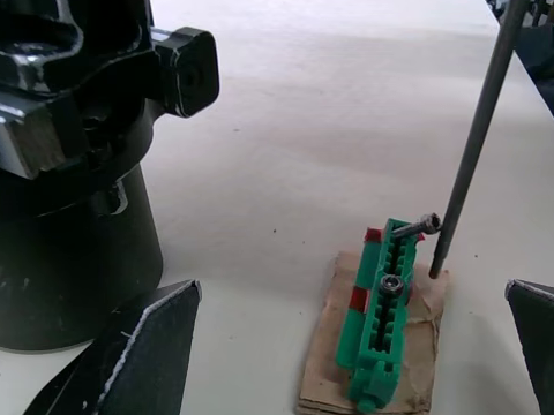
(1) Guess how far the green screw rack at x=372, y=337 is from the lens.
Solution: 9 centimetres
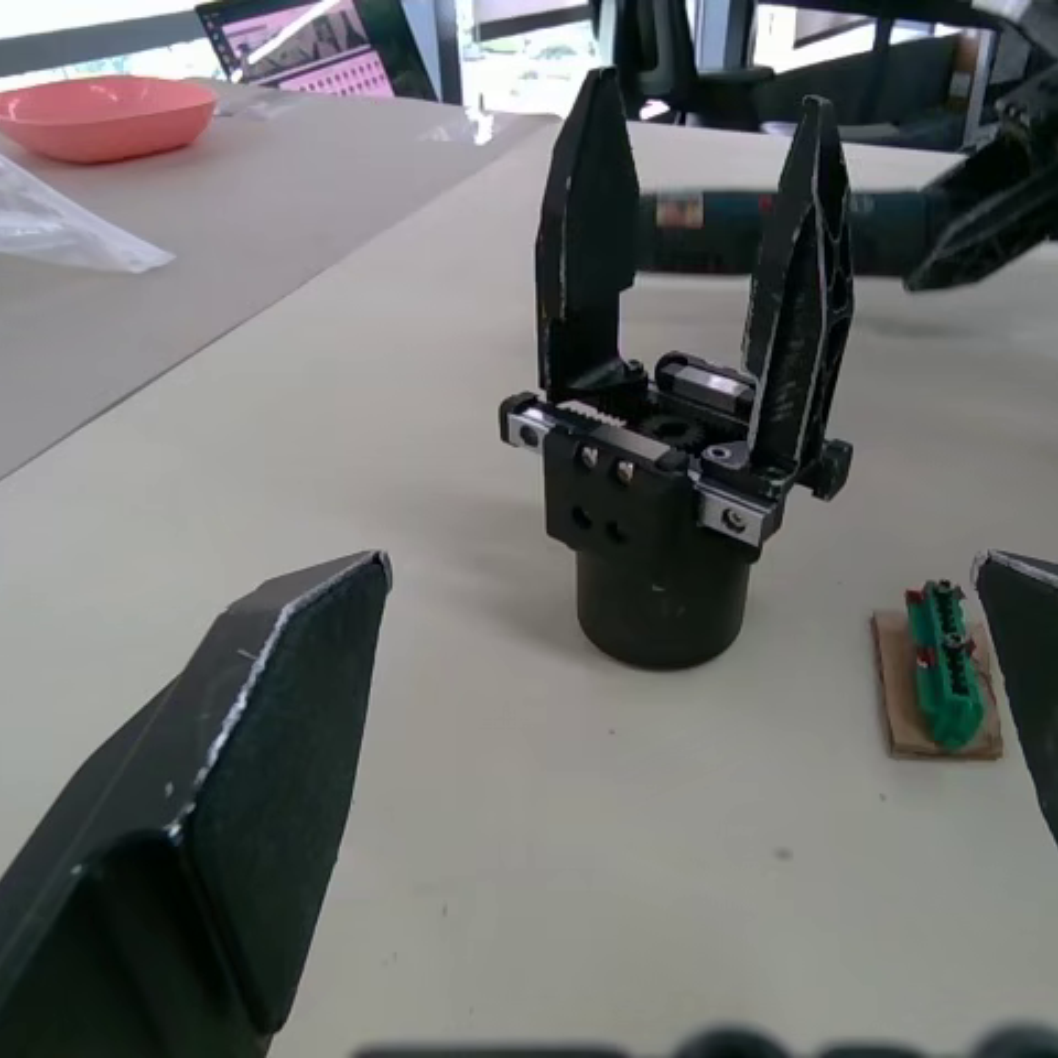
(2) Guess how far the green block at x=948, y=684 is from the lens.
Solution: 21 centimetres
